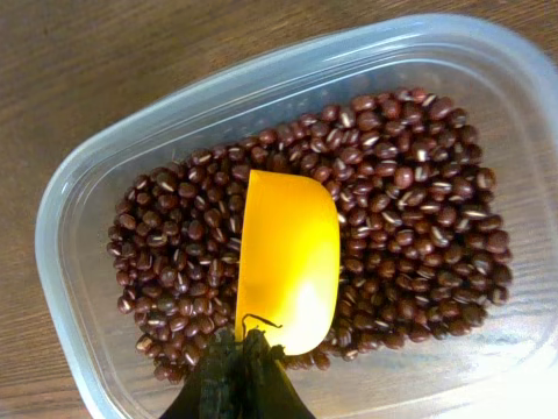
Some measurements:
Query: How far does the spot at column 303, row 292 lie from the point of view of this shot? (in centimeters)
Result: Roughly 10.9 cm from the viewpoint.
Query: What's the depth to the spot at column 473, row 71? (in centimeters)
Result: It's roughly 16.7 cm from the lens.
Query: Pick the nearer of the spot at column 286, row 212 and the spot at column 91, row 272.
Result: Pretty sure it's the spot at column 286, row 212.
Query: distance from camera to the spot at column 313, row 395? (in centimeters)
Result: Close to 18.8 cm.
